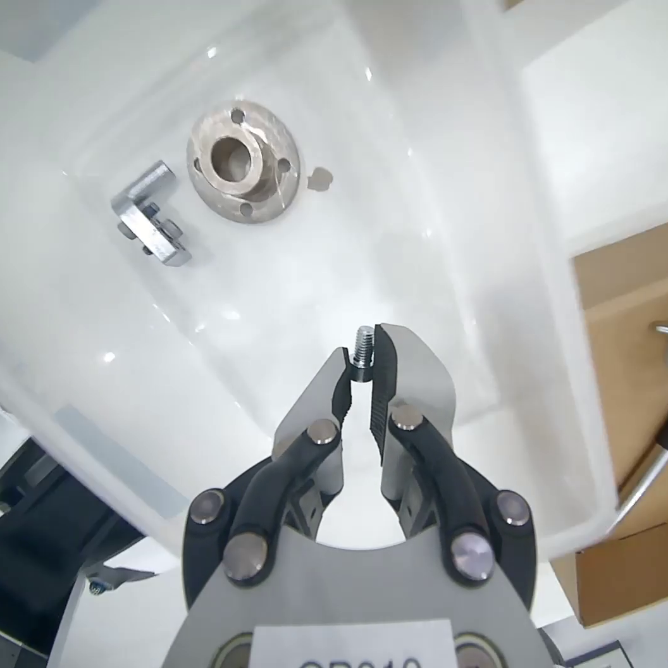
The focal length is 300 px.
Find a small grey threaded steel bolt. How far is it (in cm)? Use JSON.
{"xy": [363, 345], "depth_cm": 12.0}
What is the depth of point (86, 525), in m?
0.523
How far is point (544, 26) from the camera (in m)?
0.138
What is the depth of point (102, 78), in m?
0.137
